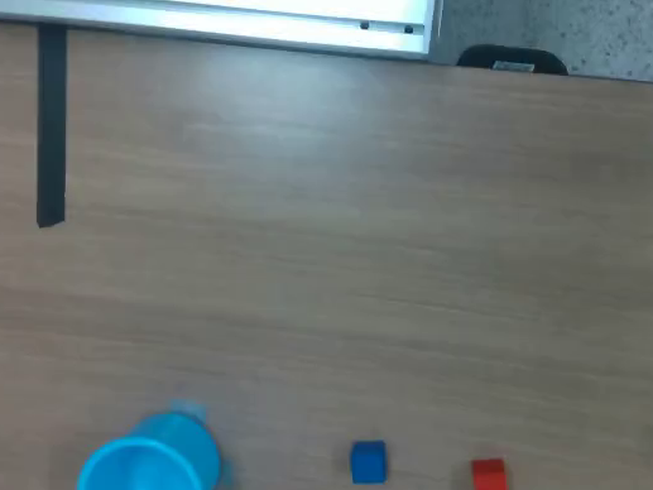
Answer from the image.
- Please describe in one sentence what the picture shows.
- The picture shows a wood-patterned tabletop viewed from above, with a blue cup, a blue cube and a red cube along the bottom, a dark strip at the upper left, and a silver metal structure along the top edge.
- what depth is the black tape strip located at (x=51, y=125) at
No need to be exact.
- 62 cm
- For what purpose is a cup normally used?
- A cup is normally used for holding liquids for drinking.
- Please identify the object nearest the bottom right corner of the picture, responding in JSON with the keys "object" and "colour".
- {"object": "small cube", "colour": "red"}
